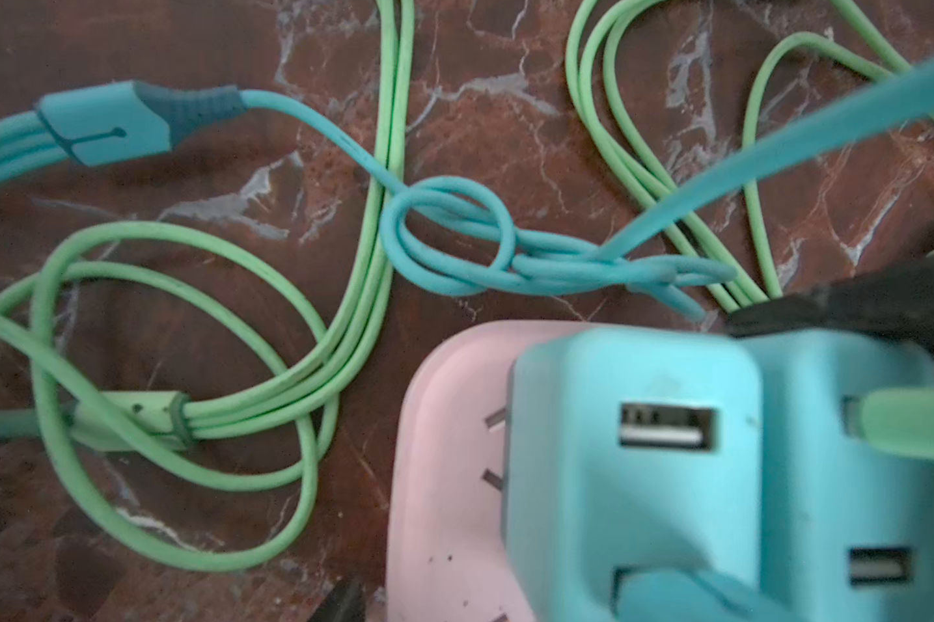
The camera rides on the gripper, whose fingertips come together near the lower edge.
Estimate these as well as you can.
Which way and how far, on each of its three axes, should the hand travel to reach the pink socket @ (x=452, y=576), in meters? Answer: That's 0.005 metres left, 0.009 metres up and 0.001 metres forward.
